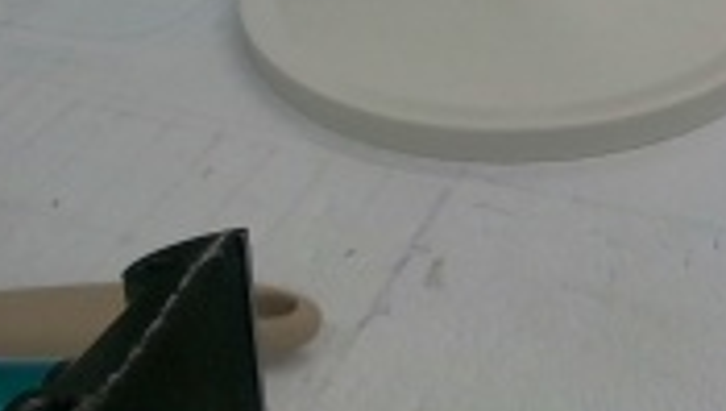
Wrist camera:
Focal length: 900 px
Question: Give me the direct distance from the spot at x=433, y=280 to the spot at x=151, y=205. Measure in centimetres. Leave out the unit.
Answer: 9.0

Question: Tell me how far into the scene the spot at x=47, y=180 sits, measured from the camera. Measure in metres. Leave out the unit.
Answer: 0.286

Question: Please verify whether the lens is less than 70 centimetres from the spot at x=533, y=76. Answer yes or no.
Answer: Yes.

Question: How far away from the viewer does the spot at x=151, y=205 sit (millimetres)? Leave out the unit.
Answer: 270

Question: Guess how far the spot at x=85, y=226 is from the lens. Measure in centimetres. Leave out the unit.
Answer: 26.7

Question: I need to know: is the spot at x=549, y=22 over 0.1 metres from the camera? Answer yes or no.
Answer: Yes.

